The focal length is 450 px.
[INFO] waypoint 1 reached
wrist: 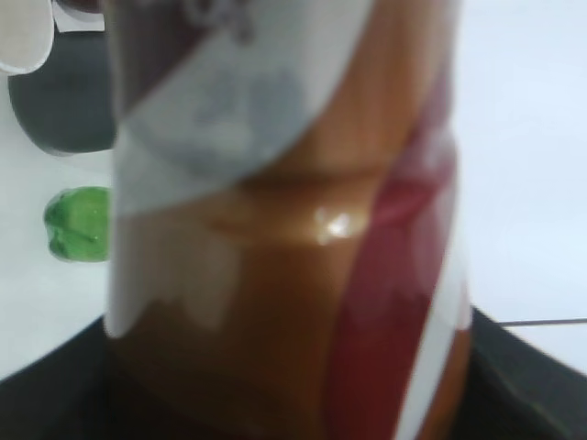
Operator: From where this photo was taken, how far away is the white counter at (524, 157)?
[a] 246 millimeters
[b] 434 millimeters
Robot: b
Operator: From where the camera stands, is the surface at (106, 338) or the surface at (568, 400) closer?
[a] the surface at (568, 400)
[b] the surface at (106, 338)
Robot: a
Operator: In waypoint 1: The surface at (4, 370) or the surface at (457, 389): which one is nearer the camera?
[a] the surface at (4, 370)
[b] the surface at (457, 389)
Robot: b
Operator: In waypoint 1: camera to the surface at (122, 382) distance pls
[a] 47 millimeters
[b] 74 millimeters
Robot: b
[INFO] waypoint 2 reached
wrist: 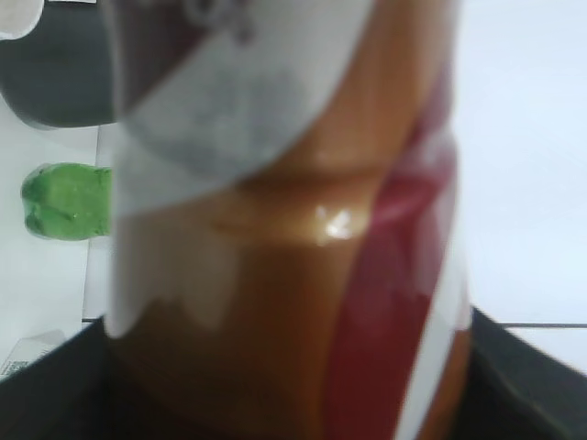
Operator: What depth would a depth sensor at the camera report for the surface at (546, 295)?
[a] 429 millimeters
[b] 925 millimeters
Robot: a
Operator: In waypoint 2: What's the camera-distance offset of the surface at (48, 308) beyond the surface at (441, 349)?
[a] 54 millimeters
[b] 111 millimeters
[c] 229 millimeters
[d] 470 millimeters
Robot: c
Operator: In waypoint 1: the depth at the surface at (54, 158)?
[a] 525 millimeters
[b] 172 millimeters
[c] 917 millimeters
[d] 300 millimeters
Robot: d
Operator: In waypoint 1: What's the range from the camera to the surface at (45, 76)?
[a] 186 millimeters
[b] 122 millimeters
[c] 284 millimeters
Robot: c
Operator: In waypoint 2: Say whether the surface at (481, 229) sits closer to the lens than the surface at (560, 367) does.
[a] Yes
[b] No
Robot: b
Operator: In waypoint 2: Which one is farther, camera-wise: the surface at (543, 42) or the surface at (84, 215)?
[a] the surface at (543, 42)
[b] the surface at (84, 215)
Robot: a
